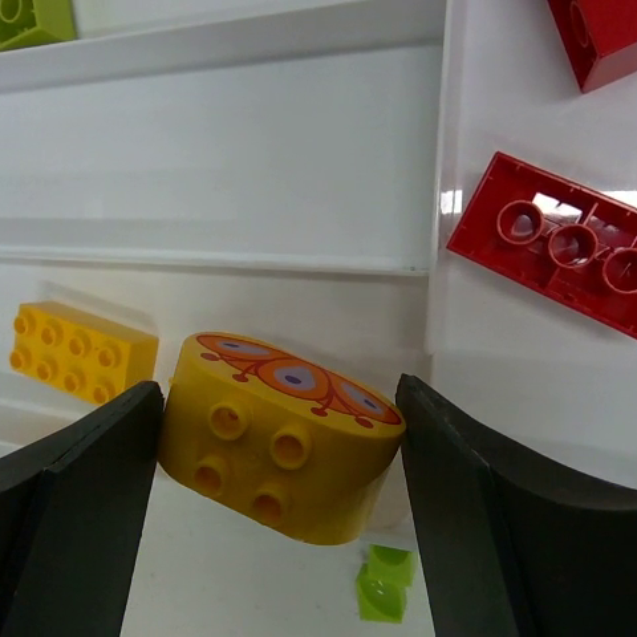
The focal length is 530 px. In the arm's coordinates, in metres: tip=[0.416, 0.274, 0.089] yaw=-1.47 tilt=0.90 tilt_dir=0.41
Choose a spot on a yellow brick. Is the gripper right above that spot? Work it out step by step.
Yellow brick: at (81, 351)
Where the gripper would land: (279, 389)
Error right in the picture ≈ -0.103 m
Error up in the picture ≈ 0.006 m
Picture right, in the arm's axes = (cos(yaw), sin(yaw)) = (cos(-1.47), sin(-1.47)) = (0.101, -0.995)
Picture up, in the arm's axes = (-sin(yaw), cos(yaw)) = (0.995, 0.101)
Move = error right * picture right + error up * picture up = -0.103 * (0.101, -0.995) + 0.006 * (0.995, 0.101) = (-0.004, 0.103) m
Target = tip + move = (0.416, 0.274) + (-0.004, 0.103) = (0.412, 0.377) m
Distance to move = sqrt((-0.004)^2 + 0.103^2) = 0.103 m
Lined up (within 0.02 m)? 0.103 >= 0.02, so no
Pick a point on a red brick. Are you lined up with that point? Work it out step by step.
Red brick: at (615, 33)
Where the gripper would land: (279, 389)
Error right in the picture ≈ 0.087 m
Error up in the picture ≈ 0.093 m
Picture right, in the arm's axes = (cos(yaw), sin(yaw)) = (cos(-1.47), sin(-1.47)) = (0.101, -0.995)
Picture up, in the arm's axes = (-sin(yaw), cos(yaw)) = (0.995, 0.101)
Move = error right * picture right + error up * picture up = 0.087 * (0.101, -0.995) + 0.093 * (0.995, 0.101) = (0.101, -0.077) m
Target = tip + move = (0.416, 0.274) + (0.101, -0.077) = (0.517, 0.197) m
Distance to move = sqrt(0.101^2 + (-0.077)^2) = 0.127 m
Lined up (within 0.02 m)? 0.127 >= 0.02, so no
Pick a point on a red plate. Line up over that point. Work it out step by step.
Red plate: at (581, 246)
Where the gripper would land: (279, 389)
Error right in the picture ≈ 0.080 m
Error up in the picture ≈ 0.040 m
Picture right, in the arm's axes = (cos(yaw), sin(yaw)) = (cos(-1.47), sin(-1.47)) = (0.101, -0.995)
Picture up, in the arm's axes = (-sin(yaw), cos(yaw)) = (0.995, 0.101)
Move = error right * picture right + error up * picture up = 0.080 * (0.101, -0.995) + 0.040 * (0.995, 0.101) = (0.048, -0.076) m
Target = tip + move = (0.416, 0.274) + (0.048, -0.076) = (0.464, 0.198) m
Distance to move = sqrt(0.048^2 + (-0.076)^2) = 0.090 m
Lined up already (within 0.02 m)? 0.090 >= 0.02, so no
